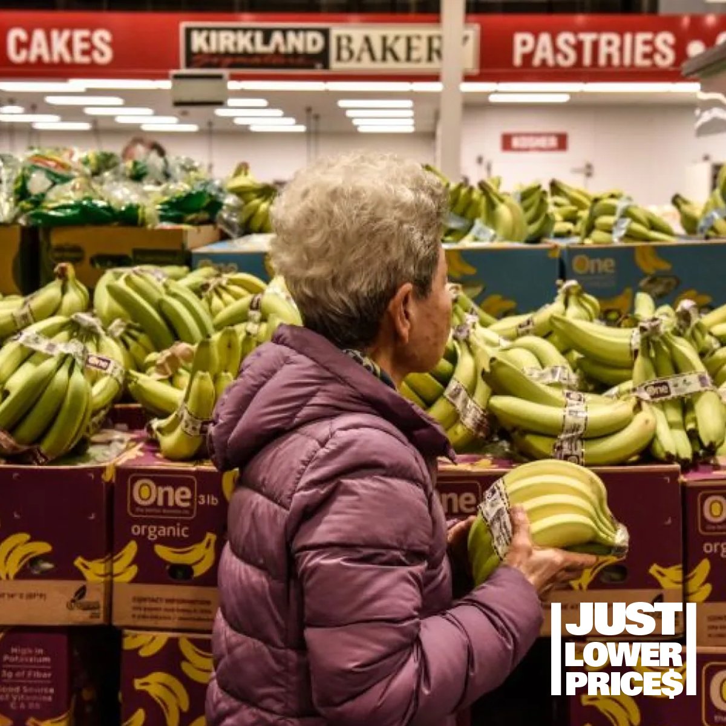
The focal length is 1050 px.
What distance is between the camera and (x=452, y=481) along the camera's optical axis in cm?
195

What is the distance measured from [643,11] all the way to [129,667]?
13.4 m

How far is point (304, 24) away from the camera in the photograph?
8352mm

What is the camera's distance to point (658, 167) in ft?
49.1

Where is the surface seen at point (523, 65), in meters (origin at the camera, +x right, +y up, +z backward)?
(1.38, 2.55, -9.03)

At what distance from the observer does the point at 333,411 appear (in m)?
1.35

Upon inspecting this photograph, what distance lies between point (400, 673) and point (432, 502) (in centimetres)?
25

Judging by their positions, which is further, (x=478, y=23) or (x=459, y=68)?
(x=478, y=23)

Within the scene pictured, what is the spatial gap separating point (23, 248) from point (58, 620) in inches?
73.7

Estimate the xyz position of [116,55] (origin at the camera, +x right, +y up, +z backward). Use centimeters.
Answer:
(-212, 265, -905)

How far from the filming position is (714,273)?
3715 millimetres

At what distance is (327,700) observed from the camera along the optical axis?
49.7 inches

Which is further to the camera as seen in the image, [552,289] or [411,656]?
[552,289]

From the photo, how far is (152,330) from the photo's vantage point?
266cm

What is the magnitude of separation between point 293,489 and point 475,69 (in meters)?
6.03

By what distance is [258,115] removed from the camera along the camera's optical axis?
14820 mm

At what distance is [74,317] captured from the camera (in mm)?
2402

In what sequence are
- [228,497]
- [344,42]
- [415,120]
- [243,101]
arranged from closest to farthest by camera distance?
[228,497] < [344,42] < [243,101] < [415,120]

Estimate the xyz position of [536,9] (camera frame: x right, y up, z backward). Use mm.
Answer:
(2446, 4990, -14844)

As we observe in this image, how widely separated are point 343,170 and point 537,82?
8.64 metres

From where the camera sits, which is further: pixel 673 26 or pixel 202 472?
pixel 673 26

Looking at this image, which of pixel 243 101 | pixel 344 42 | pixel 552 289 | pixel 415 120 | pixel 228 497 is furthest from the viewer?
pixel 415 120

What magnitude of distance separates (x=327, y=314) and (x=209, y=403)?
2.15 ft
